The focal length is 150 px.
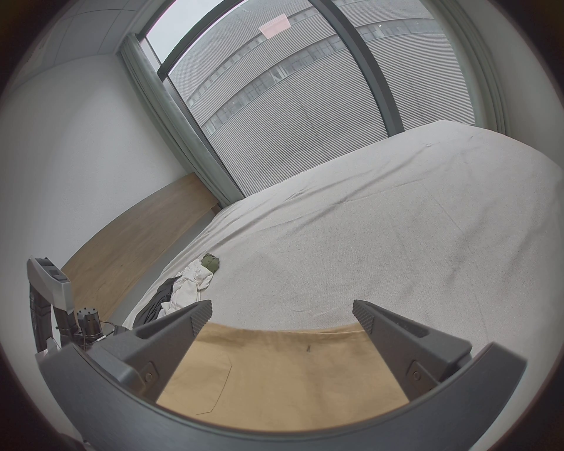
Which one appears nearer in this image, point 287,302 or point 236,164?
point 287,302

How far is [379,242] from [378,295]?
0.109 meters

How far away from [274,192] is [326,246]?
709mm

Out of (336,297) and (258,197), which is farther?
(258,197)

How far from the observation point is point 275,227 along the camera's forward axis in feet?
1.717

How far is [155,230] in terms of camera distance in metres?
0.882

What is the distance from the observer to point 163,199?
991 mm

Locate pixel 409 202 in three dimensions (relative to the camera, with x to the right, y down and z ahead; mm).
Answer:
(287, -53, 277)

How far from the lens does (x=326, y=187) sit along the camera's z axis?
574mm

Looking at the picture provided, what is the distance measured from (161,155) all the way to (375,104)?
1.804 metres

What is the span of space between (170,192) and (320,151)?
1.236 meters

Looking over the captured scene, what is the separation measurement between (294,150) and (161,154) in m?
1.211

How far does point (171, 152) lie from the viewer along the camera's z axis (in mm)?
1197

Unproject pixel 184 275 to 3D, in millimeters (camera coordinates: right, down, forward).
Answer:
(-341, 173, 465)

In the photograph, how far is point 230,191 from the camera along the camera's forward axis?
4.410 ft

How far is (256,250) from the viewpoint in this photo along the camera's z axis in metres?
0.470

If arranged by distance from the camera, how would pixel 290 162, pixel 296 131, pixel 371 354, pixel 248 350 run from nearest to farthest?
pixel 371 354
pixel 248 350
pixel 296 131
pixel 290 162

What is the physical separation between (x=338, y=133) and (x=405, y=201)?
937 mm

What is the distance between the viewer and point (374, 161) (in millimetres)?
554

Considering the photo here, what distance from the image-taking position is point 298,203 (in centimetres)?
58.9

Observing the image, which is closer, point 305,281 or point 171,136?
point 305,281

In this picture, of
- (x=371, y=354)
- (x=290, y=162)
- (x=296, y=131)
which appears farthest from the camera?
(x=290, y=162)

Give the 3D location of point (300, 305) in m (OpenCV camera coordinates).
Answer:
(0.031, 0.134, 0.239)
